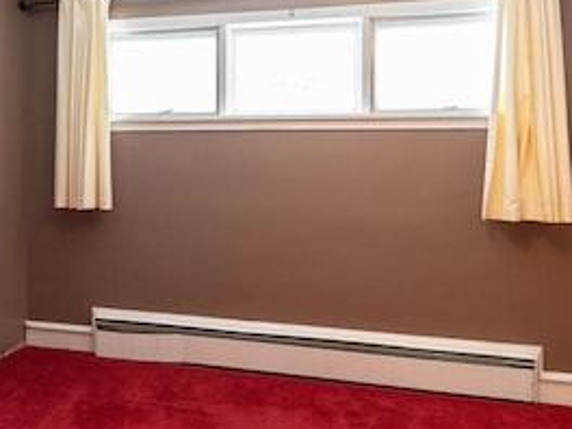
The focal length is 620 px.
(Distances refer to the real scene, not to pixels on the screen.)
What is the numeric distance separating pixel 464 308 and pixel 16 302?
8.27 ft

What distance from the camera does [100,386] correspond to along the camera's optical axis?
3.24 m

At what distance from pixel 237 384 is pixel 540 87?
2.10 meters

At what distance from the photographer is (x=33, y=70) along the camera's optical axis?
3591mm

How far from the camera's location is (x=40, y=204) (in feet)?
12.1

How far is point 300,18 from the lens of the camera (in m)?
3.42

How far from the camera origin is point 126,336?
3632 millimetres

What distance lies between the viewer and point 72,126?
345 cm

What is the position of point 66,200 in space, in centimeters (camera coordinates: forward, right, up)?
(348, -129, 8)

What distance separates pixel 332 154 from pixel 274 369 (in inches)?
47.9

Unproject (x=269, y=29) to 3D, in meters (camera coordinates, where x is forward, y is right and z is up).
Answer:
(3.53, -0.10, 1.07)

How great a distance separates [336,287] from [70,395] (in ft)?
4.93

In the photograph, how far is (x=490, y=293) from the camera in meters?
3.44

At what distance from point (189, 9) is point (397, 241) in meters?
1.73

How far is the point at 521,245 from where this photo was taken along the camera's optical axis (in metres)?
3.41

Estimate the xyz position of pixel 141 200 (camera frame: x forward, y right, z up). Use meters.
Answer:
(3.61, -0.86, 0.09)

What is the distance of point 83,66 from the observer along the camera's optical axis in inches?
134

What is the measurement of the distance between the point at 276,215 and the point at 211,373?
941 mm
